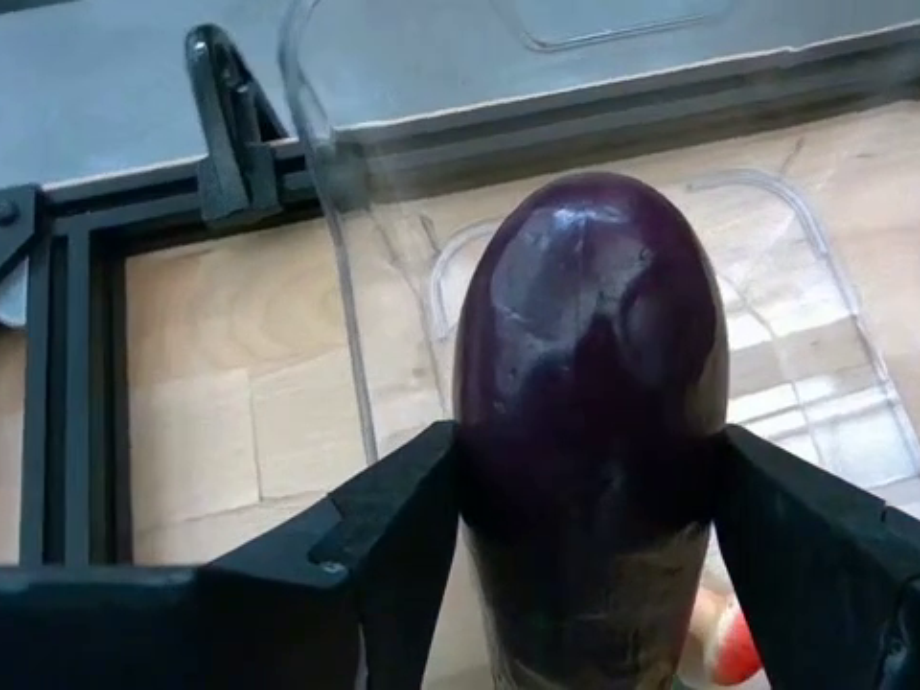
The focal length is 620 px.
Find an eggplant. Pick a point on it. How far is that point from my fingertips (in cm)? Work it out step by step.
Where the fingertips would meet: at (582, 460), depth ≈ 11.0 cm
Eggplant: at (589, 384), depth ≈ 8.4 cm
Ahead = object depth - fingertip depth = 8.4 - 11.0 = -2.6 cm
Right of the fingertips ≈ -0.1 cm
Down from the fingertips ≈ -1.5 cm
Straight-line distance = sqrt(ahead^2 + right^2 + down^2) = sqrt((-2.6)^2 + (-0.1)^2 + (-1.5)^2) = 3.0 cm
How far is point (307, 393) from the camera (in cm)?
21.5
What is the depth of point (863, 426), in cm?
21.0
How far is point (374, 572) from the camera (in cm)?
6.6
